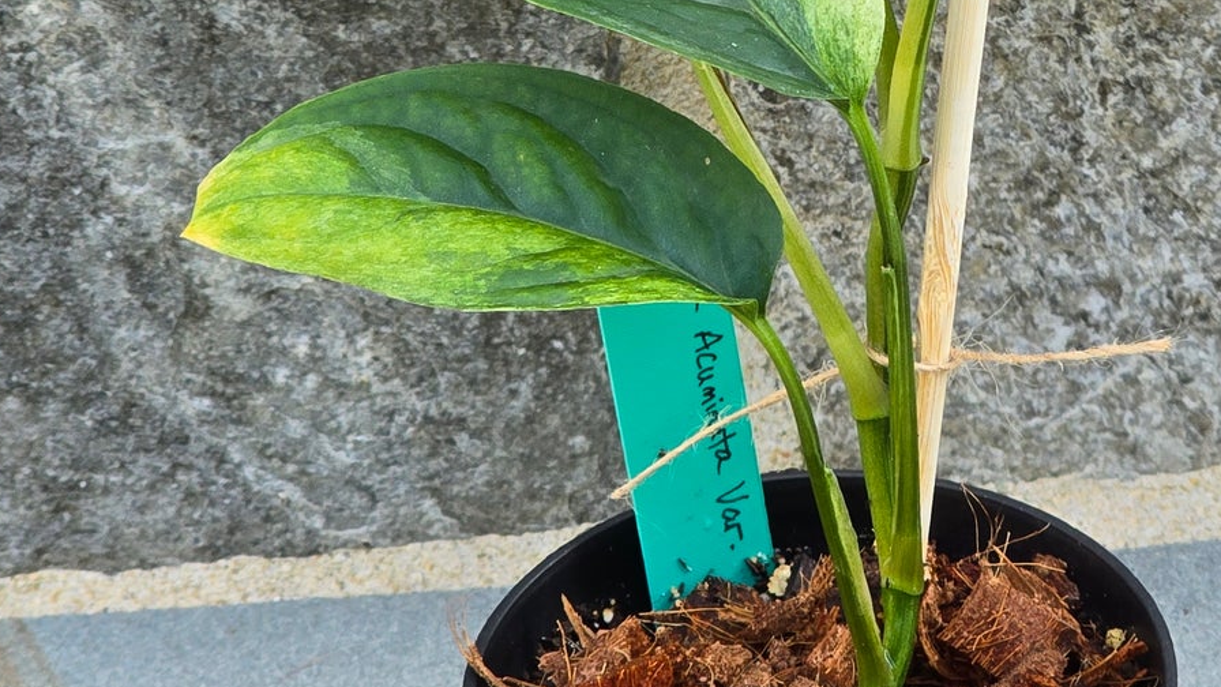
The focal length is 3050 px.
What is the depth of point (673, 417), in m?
0.529
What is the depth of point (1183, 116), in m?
0.641
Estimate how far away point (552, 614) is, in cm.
53.0
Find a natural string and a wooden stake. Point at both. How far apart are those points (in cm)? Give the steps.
Natural string: pixel (950, 361), depth ≈ 49.8 cm
Wooden stake: pixel (954, 149), depth ≈ 49.5 cm
Offset across the image ≈ 3.5 cm
Depth offset = 49.8 − 49.5 = 0.3 cm
Straight-line distance = √(offset across the image² + depth offset²) = √(3.5² + 0.3²) = 3.5 cm
